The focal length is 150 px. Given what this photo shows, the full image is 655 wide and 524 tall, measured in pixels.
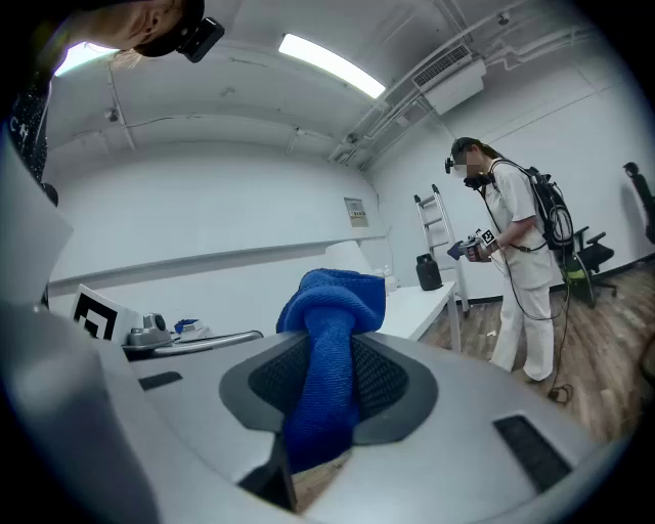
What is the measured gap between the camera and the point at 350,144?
238.8cm

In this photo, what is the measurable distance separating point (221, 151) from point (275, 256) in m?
1.704

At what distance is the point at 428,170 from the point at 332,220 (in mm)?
1797

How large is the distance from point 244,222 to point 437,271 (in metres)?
1.936

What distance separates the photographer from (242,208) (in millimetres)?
1688

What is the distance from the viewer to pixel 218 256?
155.5 cm

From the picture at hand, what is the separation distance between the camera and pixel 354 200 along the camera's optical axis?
2733mm

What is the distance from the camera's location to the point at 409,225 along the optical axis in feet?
8.245

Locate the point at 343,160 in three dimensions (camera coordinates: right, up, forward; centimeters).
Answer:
(25.9, 190.1, 269.9)

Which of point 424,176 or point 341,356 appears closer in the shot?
point 341,356

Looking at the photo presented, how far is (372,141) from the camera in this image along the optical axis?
2404 millimetres

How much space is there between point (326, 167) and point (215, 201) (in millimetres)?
1934

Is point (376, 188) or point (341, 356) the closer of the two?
point (341, 356)

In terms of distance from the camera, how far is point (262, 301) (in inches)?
67.40

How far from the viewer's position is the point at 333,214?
2387 mm

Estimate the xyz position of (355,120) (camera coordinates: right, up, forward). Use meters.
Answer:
(0.408, 2.197, 1.960)

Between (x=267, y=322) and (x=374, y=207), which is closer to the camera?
(x=267, y=322)

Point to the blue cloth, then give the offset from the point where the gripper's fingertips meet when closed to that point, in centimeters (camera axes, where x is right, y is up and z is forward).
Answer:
(334, 297), offset (1.0, 2.8, -1.0)
